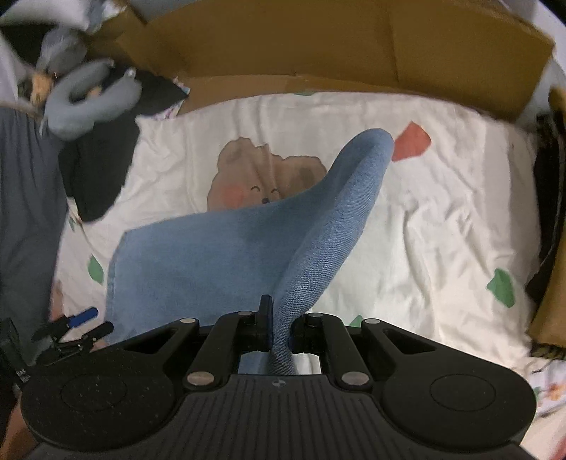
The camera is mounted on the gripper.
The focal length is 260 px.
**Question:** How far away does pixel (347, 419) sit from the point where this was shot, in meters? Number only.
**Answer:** 0.045

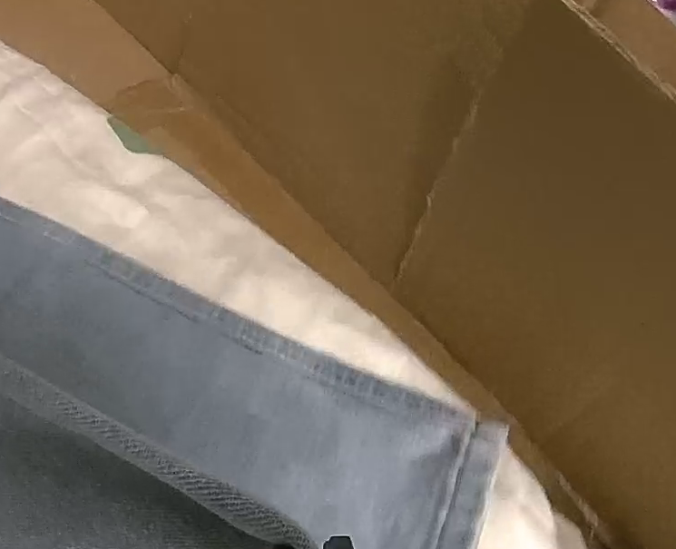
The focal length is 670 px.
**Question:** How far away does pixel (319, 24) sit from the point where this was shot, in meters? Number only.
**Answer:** 0.351

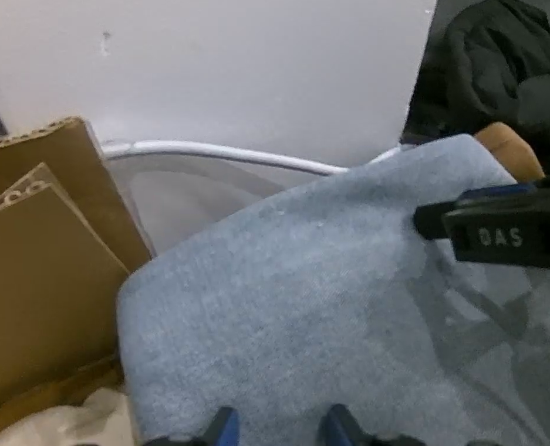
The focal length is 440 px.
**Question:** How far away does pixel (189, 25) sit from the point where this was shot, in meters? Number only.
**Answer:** 0.203

